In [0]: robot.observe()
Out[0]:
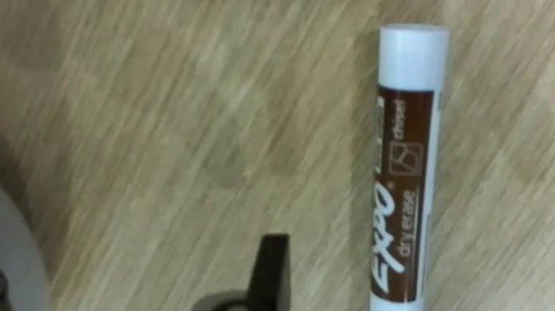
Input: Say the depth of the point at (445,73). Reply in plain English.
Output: Close to 154mm.
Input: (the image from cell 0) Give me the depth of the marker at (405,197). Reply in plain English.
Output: It's 153mm away.
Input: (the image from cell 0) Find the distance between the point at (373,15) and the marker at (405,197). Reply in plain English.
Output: Close to 48mm.
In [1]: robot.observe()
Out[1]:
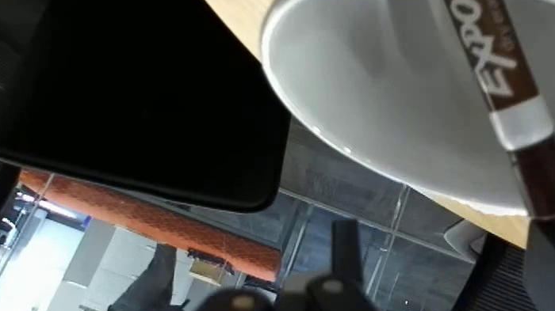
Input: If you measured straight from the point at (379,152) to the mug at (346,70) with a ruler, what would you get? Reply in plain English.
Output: Straight line: 33mm.
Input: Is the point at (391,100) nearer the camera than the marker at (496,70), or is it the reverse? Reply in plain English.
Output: The marker at (496,70) is in front.
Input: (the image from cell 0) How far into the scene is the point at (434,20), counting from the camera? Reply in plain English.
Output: Maybe 150mm.
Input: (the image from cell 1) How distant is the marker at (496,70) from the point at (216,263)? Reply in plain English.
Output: Just about 3711mm.
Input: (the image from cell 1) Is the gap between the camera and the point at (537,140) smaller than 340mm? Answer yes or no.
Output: yes
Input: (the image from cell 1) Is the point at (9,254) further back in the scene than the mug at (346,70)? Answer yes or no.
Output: yes
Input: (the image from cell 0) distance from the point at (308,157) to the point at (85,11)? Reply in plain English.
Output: I'd say 68mm.
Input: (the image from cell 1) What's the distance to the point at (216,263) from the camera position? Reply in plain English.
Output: Roughly 3754mm.
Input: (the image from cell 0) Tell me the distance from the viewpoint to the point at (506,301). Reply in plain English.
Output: It's about 177mm away.
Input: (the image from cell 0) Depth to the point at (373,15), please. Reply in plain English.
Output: Roughly 150mm.
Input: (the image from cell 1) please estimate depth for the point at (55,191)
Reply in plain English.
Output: Estimated at 3486mm.
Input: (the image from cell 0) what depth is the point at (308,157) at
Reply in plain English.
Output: About 162mm.
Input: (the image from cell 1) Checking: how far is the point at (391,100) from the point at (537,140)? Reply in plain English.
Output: Estimated: 70mm.
